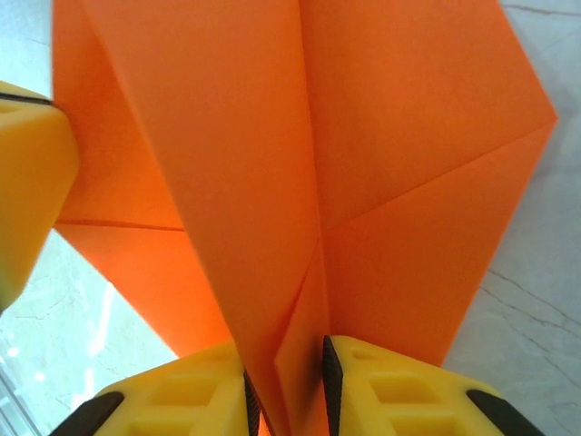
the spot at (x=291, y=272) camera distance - 7.6 cm
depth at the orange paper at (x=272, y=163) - 7.1 cm
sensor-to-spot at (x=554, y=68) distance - 6.4 cm
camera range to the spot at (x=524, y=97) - 6.6 cm
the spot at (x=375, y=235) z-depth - 8.3 cm
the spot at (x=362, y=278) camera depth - 8.7 cm
